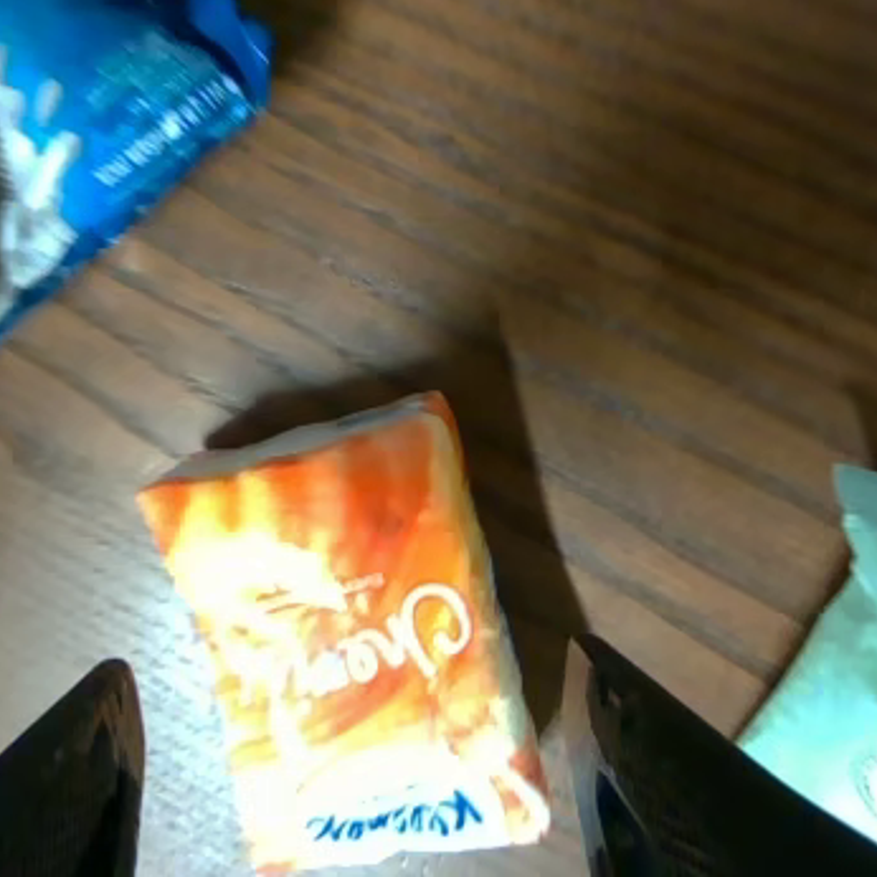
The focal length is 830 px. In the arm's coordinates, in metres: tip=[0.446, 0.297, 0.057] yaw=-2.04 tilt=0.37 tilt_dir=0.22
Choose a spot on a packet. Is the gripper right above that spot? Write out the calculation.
Packet: pixel (318, 533)
Where the gripper would land: (382, 614)
Gap right in the picture: about -0.010 m
Gap up in the picture: about 0.012 m
Picture right, in the arm's axes = (cos(yaw), sin(yaw)) = (cos(-2.04), sin(-2.04)) = (-0.452, -0.892)
Picture up, in the arm's axes = (-sin(yaw), cos(yaw)) = (0.892, -0.452)
Move = gap right * picture right + gap up * picture up = -0.010 * (-0.452, -0.892) + 0.012 * (0.892, -0.452) = (0.015, 0.003) m
New position = tip + move = (0.446, 0.297) + (0.015, 0.003) = (0.461, 0.300) m
Length of the move = sqrt(0.015^2 + 0.003^2) = 0.015 m
Lined up (within 0.02 m)? 0.015 < 0.02, so yes
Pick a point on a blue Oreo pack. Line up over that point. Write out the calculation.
Blue Oreo pack: pixel (69, 77)
Where the gripper would land: (382, 614)
Gap right in the picture: about -0.048 m
Gap up in the picture: about 0.081 m
Picture right, in the arm's axes = (cos(yaw), sin(yaw)) = (cos(-2.04), sin(-2.04)) = (-0.452, -0.892)
Picture up, in the arm's axes = (-sin(yaw), cos(yaw)) = (0.892, -0.452)
Move = gap right * picture right + gap up * picture up = -0.048 * (-0.452, -0.892) + 0.081 * (0.892, -0.452) = (0.094, 0.006) m
New position = tip + move = (0.446, 0.297) + (0.094, 0.006) = (0.540, 0.303) m
Length of the move = sqrt(0.094^2 + 0.006^2) = 0.094 m
Lined up already (within 0.02 m)? 0.094 >= 0.02, so no
